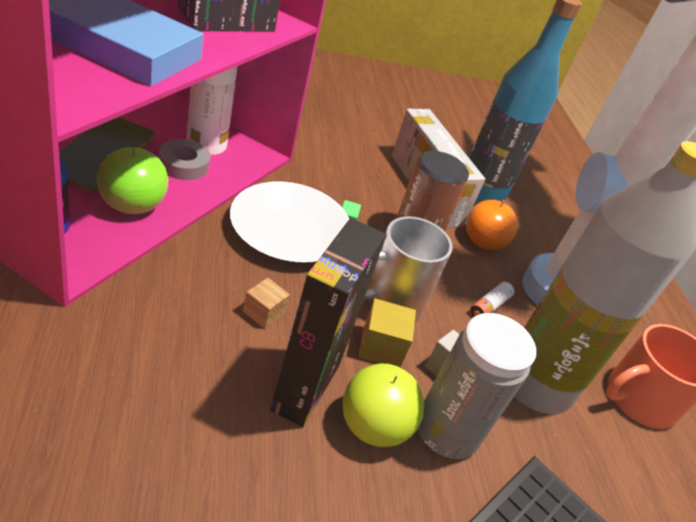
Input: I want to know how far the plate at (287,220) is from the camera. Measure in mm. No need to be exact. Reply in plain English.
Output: The plate at (287,220) has a depth from the camera of 834mm.
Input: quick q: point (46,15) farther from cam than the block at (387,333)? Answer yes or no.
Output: no
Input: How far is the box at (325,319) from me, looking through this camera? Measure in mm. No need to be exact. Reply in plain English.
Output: From the lens, the box at (325,319) is about 526mm away.
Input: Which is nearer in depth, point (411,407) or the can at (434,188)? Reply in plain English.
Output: Between the can at (434,188) and point (411,407), the nearer to the camera turns out to be point (411,407).
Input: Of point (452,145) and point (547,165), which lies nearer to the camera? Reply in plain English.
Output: Between point (547,165) and point (452,145), the nearer to the camera turns out to be point (452,145).
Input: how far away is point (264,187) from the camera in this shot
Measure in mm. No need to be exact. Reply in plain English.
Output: The picture puts point (264,187) at a depth of 848mm.
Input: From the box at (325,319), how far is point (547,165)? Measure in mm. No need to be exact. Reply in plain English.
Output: The actual distance between the box at (325,319) and point (547,165) is close to 716mm.
